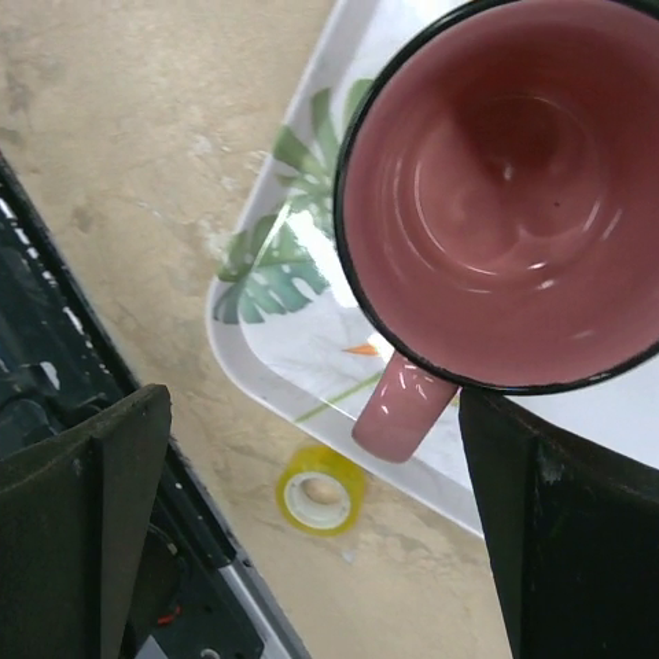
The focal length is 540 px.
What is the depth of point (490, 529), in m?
0.124
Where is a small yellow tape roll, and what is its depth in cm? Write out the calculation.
Pixel: (323, 486)
Edge pixels: (282, 472), (358, 511)
Span in pixels = √((358 - 282)² + (511 - 472)²) = 85 px
Actual span ≈ 4.5 cm
Distance = focal length · actual span / span in pixels = 540 · 4.5 / 85 = 28.6 cm
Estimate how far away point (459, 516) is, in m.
0.268
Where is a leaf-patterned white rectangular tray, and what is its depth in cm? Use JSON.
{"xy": [295, 342], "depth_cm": 27.4}
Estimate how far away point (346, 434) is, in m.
0.275
